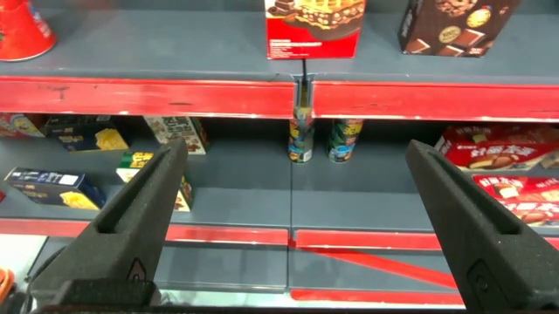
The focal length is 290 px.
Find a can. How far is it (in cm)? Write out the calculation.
Pixel: (346, 127)
Opposite edges: (330, 136), (355, 142)
Apparent size = √((355 − 330)² + (142 − 136)²) = 26 px
Actual size ≈ 6.1 cm
Depth = focal length × actual size / apparent size = 290 × 6.1 / 26 = 68.0 cm
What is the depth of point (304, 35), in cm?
30.5
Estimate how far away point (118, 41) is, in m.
0.35
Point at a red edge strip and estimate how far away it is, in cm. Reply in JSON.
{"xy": [301, 295], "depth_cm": 100.3}
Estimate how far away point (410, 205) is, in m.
0.70
